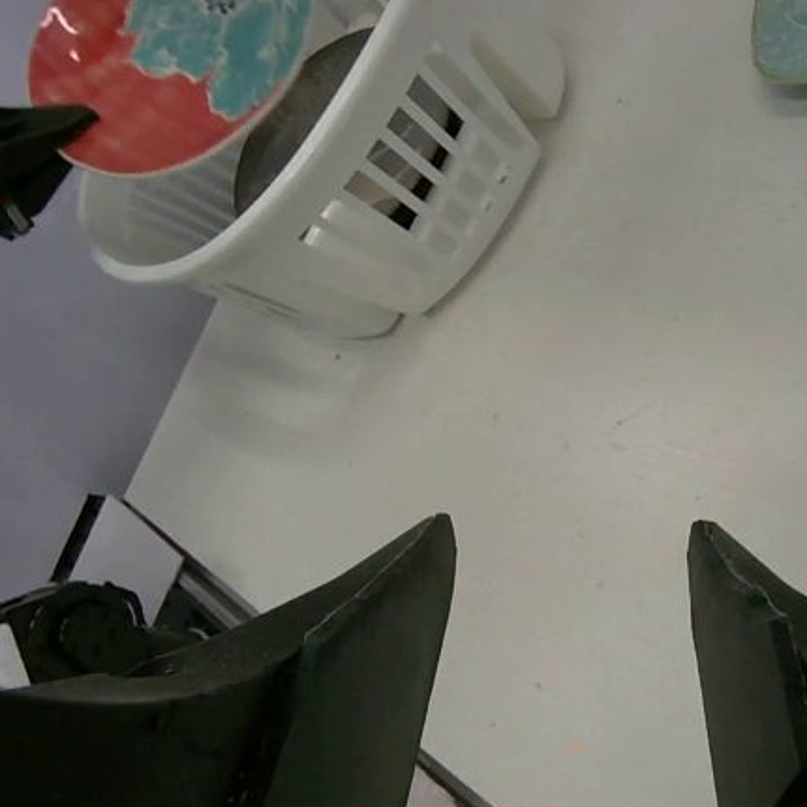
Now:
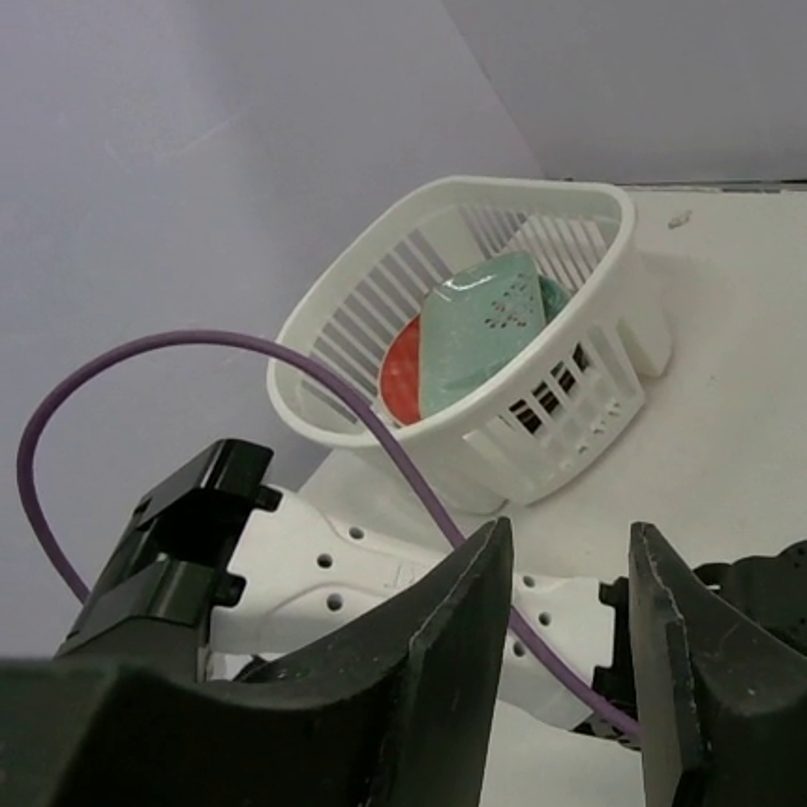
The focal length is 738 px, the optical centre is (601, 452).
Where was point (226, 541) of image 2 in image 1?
moved
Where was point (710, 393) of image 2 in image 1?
[619, 123]
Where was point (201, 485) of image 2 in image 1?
moved
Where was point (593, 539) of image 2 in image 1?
[505, 339]
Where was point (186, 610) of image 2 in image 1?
moved
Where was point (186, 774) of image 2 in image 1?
on the gripper
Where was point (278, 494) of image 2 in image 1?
moved
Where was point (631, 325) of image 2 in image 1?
[492, 44]
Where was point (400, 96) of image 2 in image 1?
out of view
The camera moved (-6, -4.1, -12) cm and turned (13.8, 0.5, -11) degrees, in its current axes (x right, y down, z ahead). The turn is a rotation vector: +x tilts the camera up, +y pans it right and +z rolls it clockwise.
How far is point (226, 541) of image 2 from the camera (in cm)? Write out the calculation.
In image 1: it moved, so can't triangulate
Depth ≈ 32.9 cm
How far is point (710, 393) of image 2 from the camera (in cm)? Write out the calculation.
In image 1: (619, 123)
Lens distortion: small
Corrected for the turn = (619, 123) rotated by (-13.8, -0.5, 11) degrees = (653, 326)
Parallax in y = 326 − 393 = -67 px
Pixels from centre = 326 − 452 = -126 px
Depth = (focal length × move down − pixels from centre × move ahead) ÷ parallax = (738 × (-4.1) − (-126) × (-12)) ÷ (-67) = (-3025.8 − 1512) ÷ (-67) = -4537.8 ÷ (-67) = 67.7 cm
